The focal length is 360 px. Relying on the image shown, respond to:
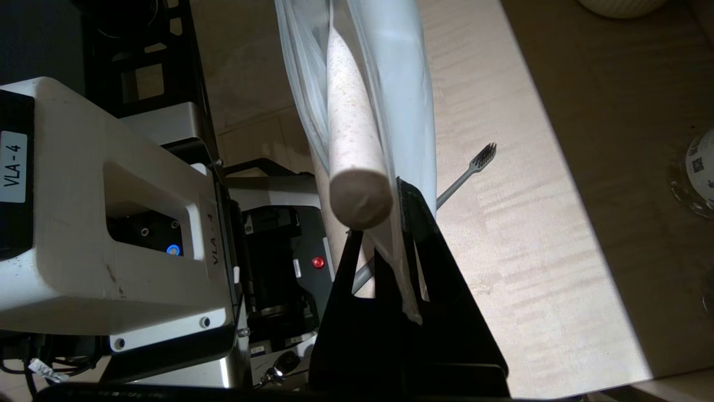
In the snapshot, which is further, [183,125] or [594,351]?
[183,125]

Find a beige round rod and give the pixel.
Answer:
[351,122]

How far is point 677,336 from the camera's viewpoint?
25.8 cm

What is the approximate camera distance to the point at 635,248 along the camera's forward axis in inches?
10.89

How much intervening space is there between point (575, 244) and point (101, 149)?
363 millimetres

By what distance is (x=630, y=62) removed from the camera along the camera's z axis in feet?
1.034

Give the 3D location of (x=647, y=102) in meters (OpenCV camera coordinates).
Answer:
(0.246, -0.083, 0.304)

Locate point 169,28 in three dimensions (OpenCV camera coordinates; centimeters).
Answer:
(-26.6, -24.3, 51.0)

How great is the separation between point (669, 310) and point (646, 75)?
19.5cm

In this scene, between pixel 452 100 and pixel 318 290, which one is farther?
pixel 318 290

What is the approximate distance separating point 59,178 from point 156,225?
0.823 ft

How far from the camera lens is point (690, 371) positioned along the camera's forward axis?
25.2 cm

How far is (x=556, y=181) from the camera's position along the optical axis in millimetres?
296

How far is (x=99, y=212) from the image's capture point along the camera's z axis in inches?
9.39

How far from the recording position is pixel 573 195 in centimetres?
29.2

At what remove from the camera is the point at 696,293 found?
0.264 metres

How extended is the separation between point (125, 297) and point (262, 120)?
1.029 metres

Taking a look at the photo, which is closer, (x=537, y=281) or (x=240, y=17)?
(x=537, y=281)
